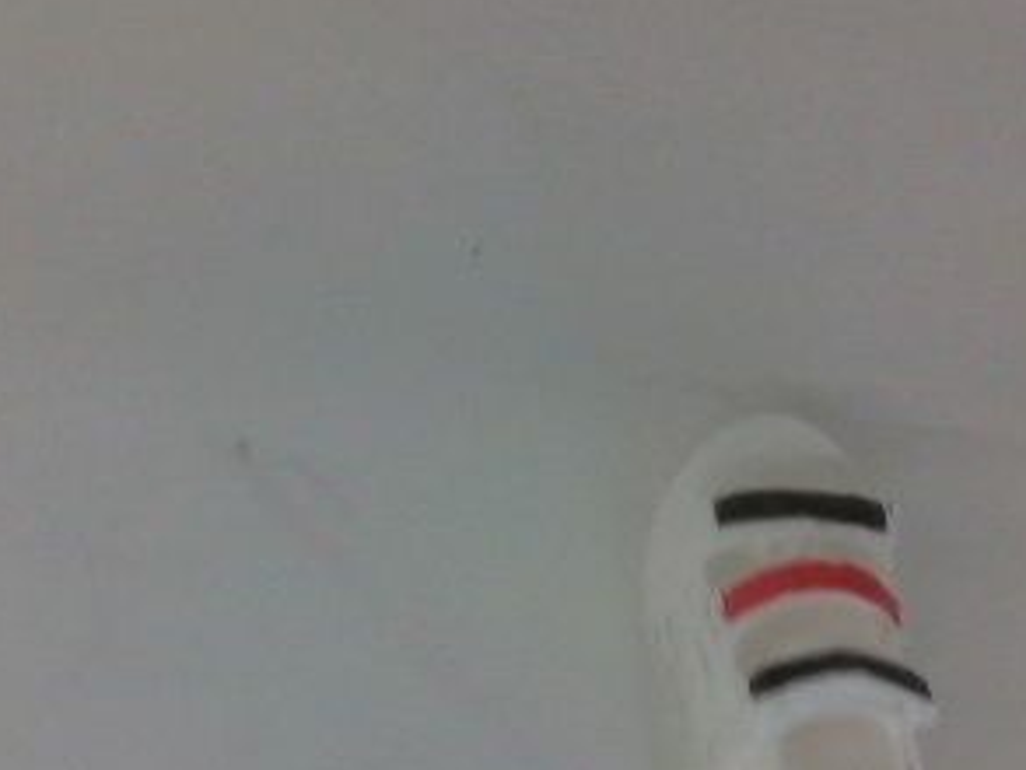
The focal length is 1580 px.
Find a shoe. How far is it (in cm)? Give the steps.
Location: (796, 705)
Endpoints: (683, 724), (929, 688)
Apparent size = sqrt((929 - 683)**2 + (724 - 688)**2) = 249 px
Physical size ~ 5.8 cm
Distance = focal length * physical size / apparent size = 1580 * 5.8 / 249 = 36.8 cm
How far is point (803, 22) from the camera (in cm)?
44.0
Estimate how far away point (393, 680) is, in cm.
37.8
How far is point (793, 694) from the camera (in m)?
0.366
